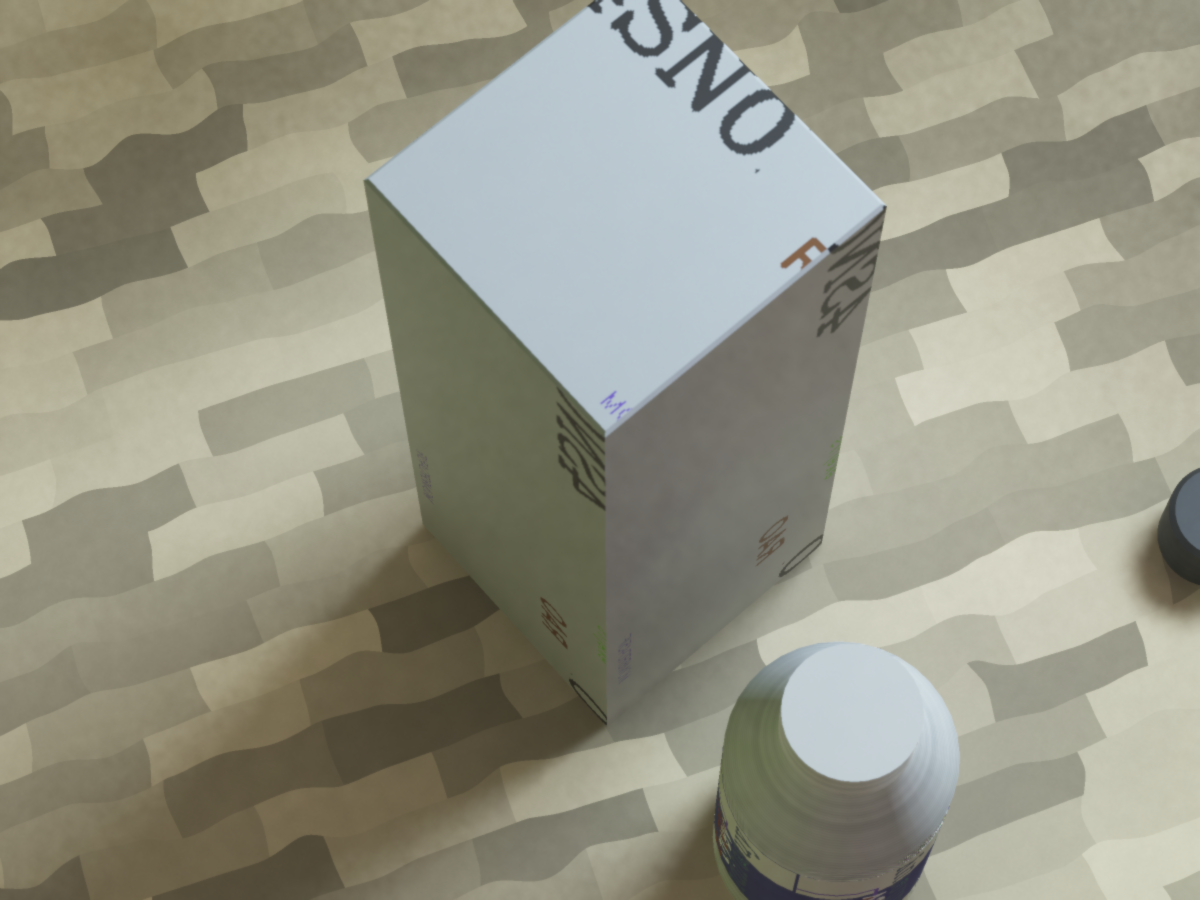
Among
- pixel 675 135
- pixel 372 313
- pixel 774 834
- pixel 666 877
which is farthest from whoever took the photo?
pixel 372 313

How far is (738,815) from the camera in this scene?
0.69 meters

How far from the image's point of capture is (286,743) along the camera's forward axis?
30.49 inches

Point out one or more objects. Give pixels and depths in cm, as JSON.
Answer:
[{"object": "bottle", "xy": [833, 777], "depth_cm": 65.5}]

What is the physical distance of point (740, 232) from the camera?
23.60 inches

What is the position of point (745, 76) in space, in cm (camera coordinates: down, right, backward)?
(-7.3, 2.8, -61.1)

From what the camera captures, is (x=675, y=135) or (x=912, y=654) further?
(x=912, y=654)

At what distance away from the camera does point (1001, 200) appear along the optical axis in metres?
0.82

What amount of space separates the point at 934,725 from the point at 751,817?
0.04m

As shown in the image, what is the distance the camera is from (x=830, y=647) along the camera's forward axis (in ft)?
2.18

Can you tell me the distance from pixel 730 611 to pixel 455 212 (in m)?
0.20

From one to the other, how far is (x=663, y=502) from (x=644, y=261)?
0.234ft

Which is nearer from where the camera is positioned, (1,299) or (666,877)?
(666,877)

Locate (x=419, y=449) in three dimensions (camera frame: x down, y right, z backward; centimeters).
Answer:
(0.0, -4.2, -73.4)

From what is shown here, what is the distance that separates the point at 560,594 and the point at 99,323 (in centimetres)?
17.0

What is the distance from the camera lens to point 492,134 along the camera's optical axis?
607 millimetres

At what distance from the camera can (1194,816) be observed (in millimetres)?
767

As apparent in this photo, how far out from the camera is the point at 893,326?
2.667 ft
